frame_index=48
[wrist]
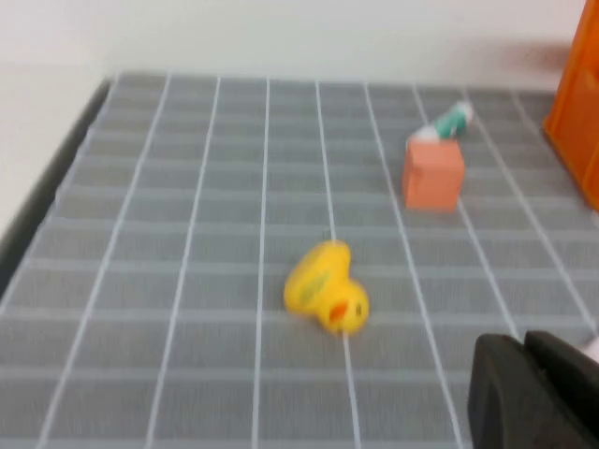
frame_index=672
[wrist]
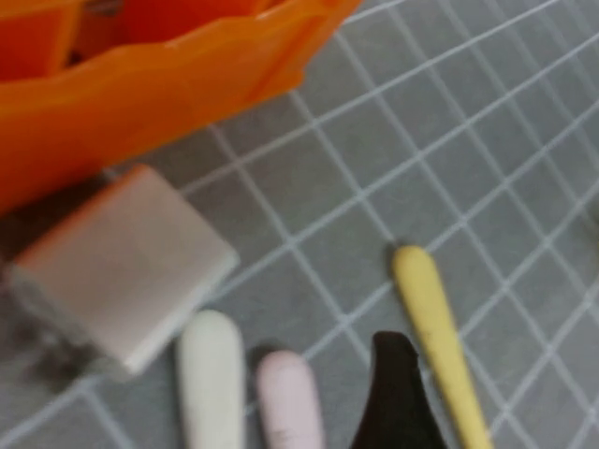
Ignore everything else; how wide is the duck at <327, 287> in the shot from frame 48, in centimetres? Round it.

4

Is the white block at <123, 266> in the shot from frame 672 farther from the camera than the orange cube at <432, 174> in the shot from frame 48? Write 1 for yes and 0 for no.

0

